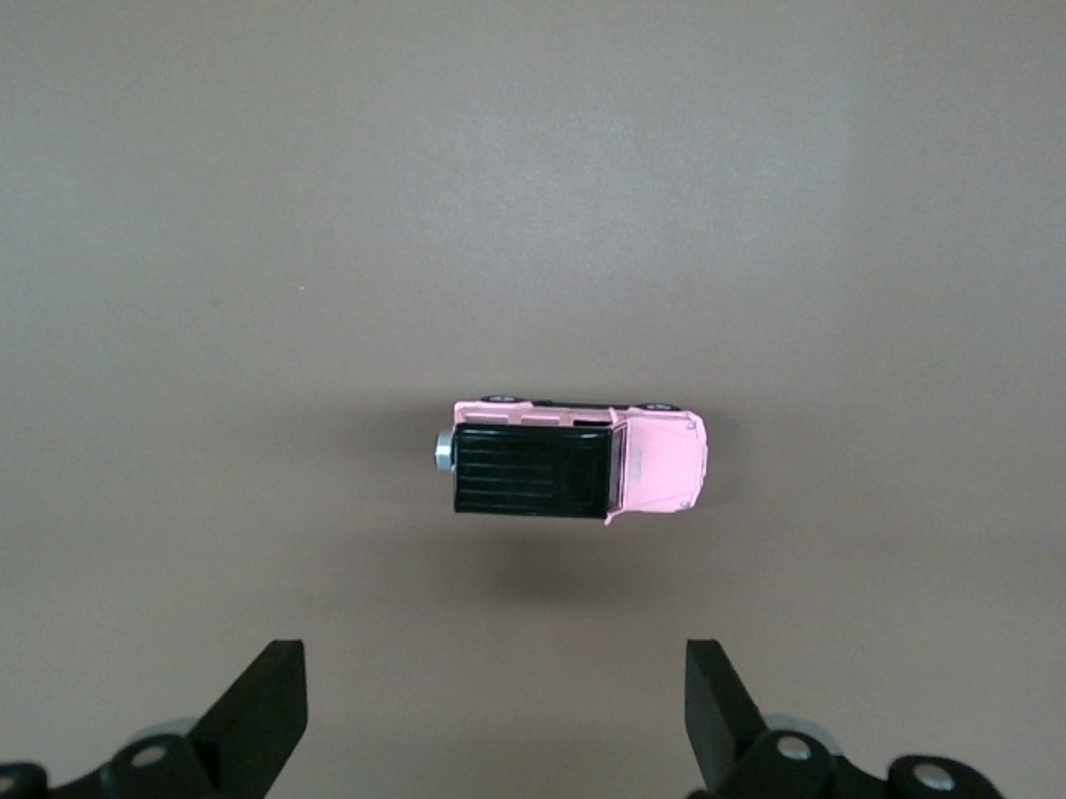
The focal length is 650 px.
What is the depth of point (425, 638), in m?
0.359
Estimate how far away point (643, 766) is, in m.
0.367
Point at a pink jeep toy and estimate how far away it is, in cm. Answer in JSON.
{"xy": [520, 456], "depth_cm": 29.3}
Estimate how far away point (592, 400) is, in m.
0.334
